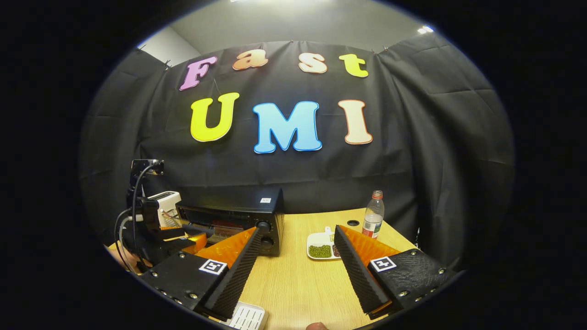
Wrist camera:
> Can you estimate how far the point at 335,160 is from the oven at 238,218, in cm?
~50.6 cm
> Let me know whether the oven at 238,218 is farther from the camera than 80 cm. True or false?
false
> Estimate the distance between the camera and the point at 282,81. I need it in cm.
~65.4 cm
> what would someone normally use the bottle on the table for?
it's normally used for holding something to drink, like water.
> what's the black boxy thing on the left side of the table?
it looks like a small countertop oven.
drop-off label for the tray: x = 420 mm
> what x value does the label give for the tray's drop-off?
420 mm
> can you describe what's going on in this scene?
a two-fingered gripper with black and orange jaws is reaching over a light wooden table. on the table there's a black boxy appliance, a white tray with something green in it and a plastic bottle. behind it all hangs a black curtain with big colorful letters spelling out "fast umi".
